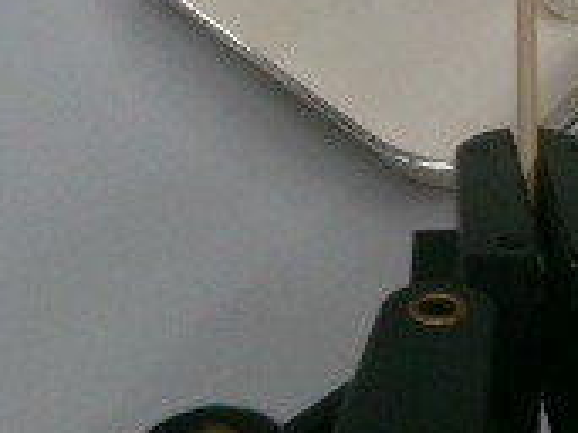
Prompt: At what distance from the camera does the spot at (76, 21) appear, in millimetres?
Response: 216

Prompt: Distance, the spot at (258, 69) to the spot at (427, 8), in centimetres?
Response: 5.3

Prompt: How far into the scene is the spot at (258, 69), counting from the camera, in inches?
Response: 6.9

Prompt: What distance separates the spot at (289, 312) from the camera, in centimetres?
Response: 15.6

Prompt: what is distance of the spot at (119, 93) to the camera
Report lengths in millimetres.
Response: 199

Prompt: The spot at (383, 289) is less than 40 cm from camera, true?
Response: Yes

